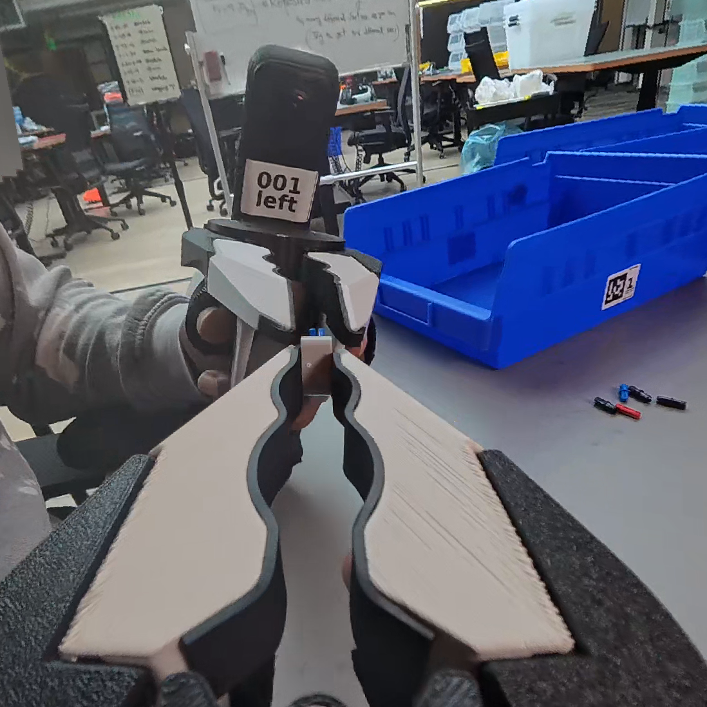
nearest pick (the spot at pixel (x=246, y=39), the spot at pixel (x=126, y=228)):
spot at pixel (x=246, y=39)
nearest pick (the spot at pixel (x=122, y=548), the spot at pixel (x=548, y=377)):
spot at pixel (x=122, y=548)
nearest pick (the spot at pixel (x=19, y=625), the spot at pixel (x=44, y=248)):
spot at pixel (x=19, y=625)
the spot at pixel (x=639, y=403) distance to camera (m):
0.352
